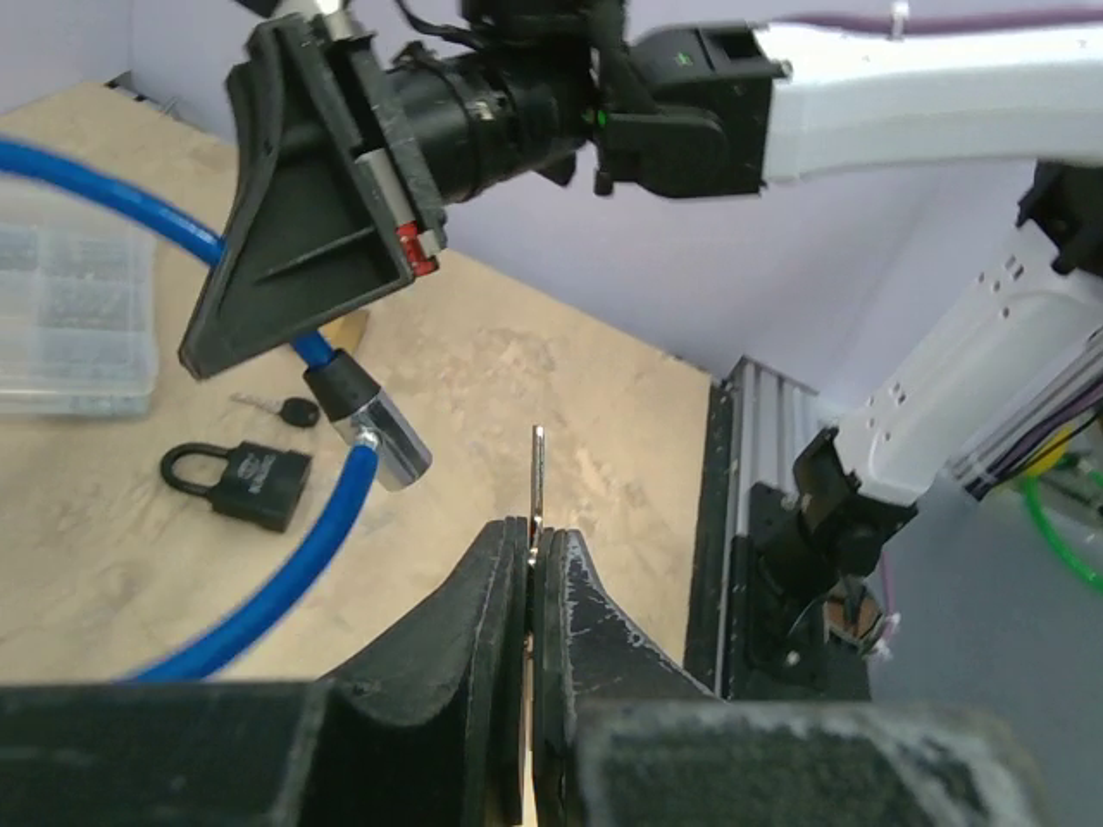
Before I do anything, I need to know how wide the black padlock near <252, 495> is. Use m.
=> roughly 0.050m
